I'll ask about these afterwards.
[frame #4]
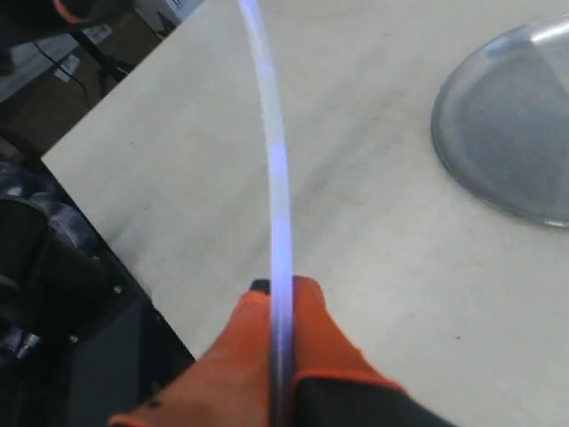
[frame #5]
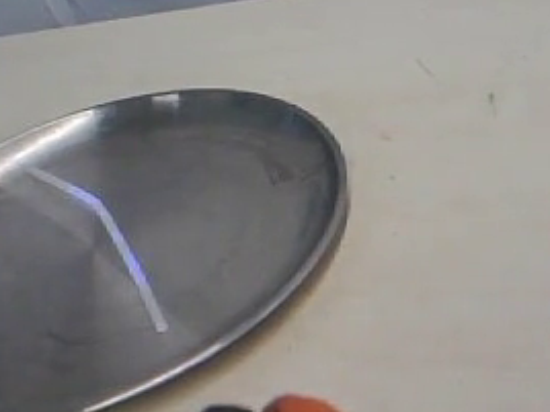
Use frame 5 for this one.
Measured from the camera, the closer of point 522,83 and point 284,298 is point 284,298.
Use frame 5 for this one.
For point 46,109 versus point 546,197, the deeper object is point 46,109.
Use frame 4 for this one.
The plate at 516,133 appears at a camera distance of 42.3 cm.
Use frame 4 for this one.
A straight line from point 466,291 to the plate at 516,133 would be 16.6 cm long.
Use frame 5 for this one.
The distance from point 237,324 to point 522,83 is 21.0 cm.
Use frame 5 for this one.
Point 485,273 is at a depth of 40.6 cm.
